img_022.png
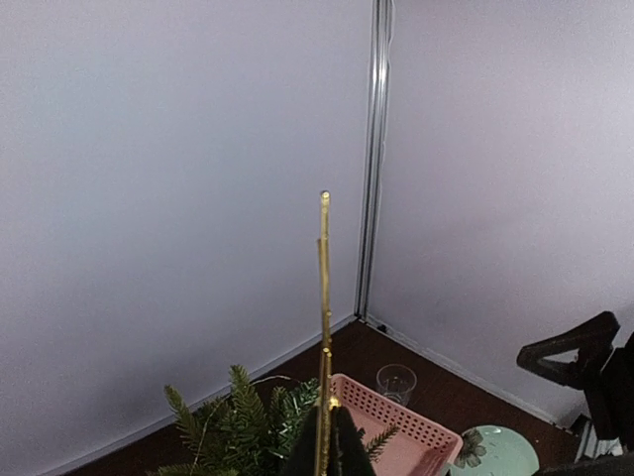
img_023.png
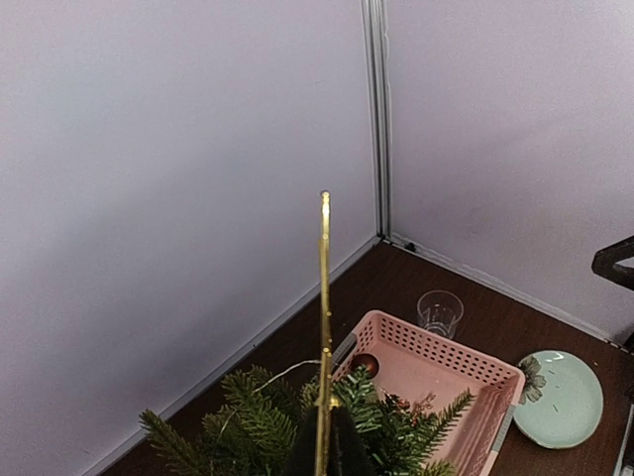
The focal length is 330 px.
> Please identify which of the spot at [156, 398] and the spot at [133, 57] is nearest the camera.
spot at [133, 57]
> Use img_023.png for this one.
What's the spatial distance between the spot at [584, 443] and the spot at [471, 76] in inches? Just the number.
27.0
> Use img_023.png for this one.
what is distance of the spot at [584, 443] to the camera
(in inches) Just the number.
14.8
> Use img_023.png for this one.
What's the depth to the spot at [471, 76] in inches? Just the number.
20.8
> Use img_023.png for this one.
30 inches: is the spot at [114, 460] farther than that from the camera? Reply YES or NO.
NO
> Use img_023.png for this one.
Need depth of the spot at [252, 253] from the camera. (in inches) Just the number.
23.7
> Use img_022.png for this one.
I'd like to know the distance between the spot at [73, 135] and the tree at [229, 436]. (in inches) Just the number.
17.3
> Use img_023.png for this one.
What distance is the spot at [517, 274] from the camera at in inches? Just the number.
26.6
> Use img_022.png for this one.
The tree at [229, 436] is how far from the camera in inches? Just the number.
8.6
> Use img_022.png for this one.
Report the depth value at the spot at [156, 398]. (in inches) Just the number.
23.2
